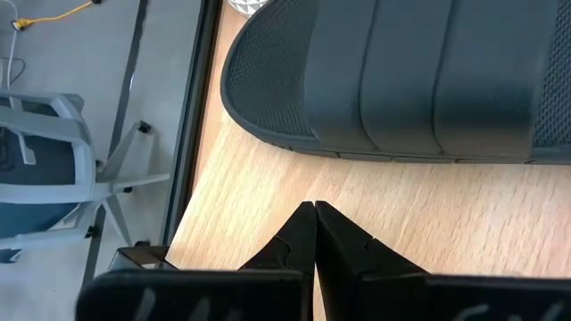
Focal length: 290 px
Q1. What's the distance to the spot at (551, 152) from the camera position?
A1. It's about 0.086 m away.

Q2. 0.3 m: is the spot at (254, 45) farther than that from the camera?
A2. No.

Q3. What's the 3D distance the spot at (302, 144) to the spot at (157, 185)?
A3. About 1.488 m apart.

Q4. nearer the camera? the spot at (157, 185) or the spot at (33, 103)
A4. Going with the spot at (33, 103).

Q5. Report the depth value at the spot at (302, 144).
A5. Looks like 0.122 m.

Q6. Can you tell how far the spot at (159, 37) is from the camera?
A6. 1.785 m from the camera.

